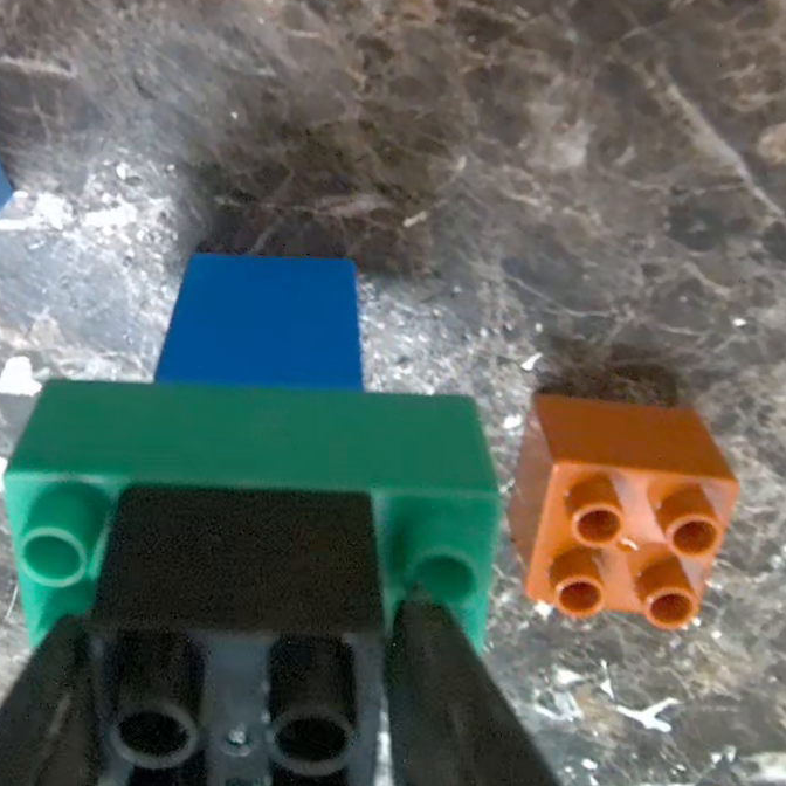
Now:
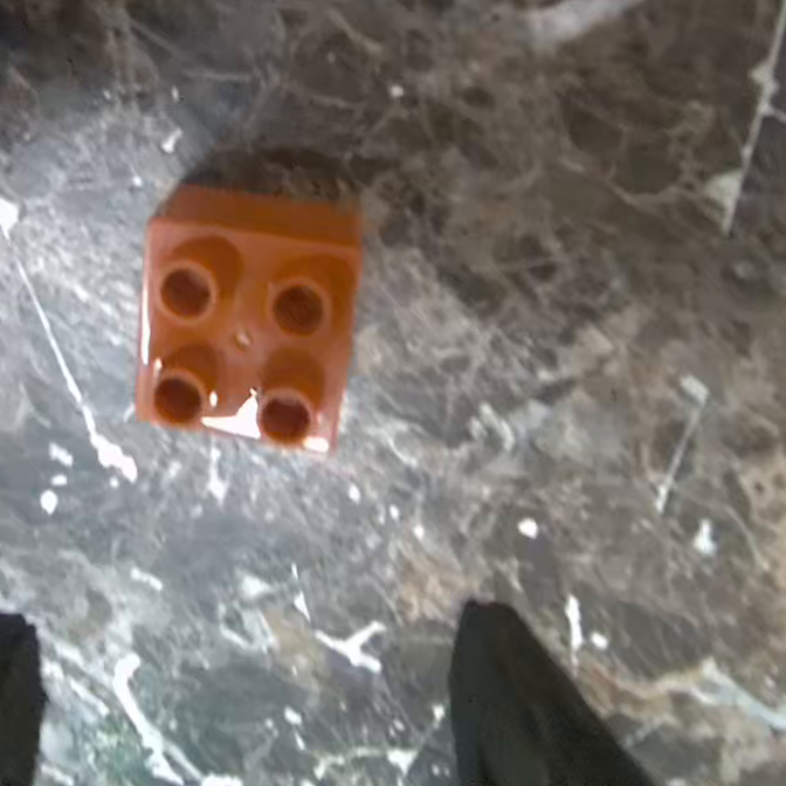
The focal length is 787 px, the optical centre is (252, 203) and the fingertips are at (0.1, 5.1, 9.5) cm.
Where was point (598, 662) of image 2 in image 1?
out of view
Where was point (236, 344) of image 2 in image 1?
[621, 546]
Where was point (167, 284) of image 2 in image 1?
[585, 519]
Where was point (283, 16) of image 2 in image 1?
[643, 269]
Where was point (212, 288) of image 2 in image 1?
[621, 522]
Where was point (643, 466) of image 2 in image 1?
out of view
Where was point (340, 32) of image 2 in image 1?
[694, 279]
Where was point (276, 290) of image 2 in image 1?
[676, 522]
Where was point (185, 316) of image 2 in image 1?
[594, 541]
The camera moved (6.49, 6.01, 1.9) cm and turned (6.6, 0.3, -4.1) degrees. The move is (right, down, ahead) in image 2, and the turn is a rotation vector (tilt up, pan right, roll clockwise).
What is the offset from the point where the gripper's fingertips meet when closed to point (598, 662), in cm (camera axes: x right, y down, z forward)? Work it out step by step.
In image 1: out of view, so can't triangulate
Depth ≈ 14.7 cm
Right of the camera ≈ 6.5 cm
Down from the camera ≈ 8.0 cm
Offset = (right, down, depth) - fingertips = (6.5, 8.0, 14.7) - (0.1, 5.1, 9.5) = (6.4, 2.9, 5.2) cm
If I closed now, would that point be between the fingertips? no
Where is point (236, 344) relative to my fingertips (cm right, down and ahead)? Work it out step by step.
In image 1: (621, 546)
Lens distortion: small
Corrected for the turn = (621, 546) rotated by (-6.6, -0.3, 4.1) degrees = (608, 687)
Disparity in x = 608 - 236 = 372 px
Pixels from centre = 608 - 252 = 356 px
Depth = (focal length · move right - pixels from centre · move ahead) / disparity = (787 · 6.49 - 356 · 1.9) / 372 = (5107.63 - 676.4) / 372 = 4431.23 / 372 = 11.9 cm
Right of the camera = (x - centre x) · depth / focal length = (236 - 252) · 11.9 / 787 = -0.2 cm
Down from the camera = (y - centre y) · depth / focal length = (344 - 203) · 11.9 / 787 = 2.1 cm
Offset = (right, down, depth) - fingertips = (-0.2, 2.1, 11.9) - (0.1, 5.1, 9.5) = (-0.3, -3.0, 2.4) cm
If I closed now, would that point be between the fingertips? no
